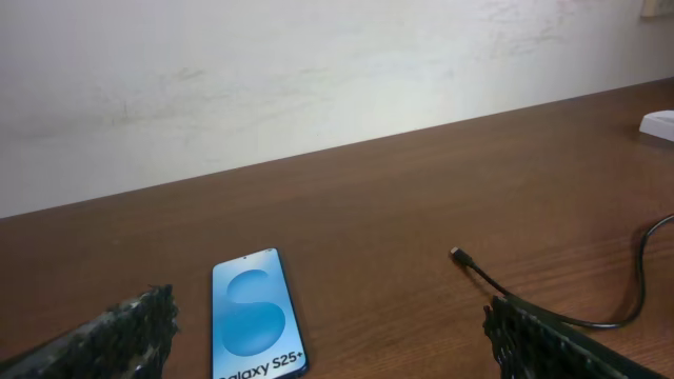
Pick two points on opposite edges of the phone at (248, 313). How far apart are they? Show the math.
Actual span ~ 7.8 cm
Edge pixels: (213, 313), (294, 313)
Span in the image = 294 - 213 = 81 px
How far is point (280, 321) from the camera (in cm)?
30.3
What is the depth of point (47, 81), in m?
0.49
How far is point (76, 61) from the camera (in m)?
0.49
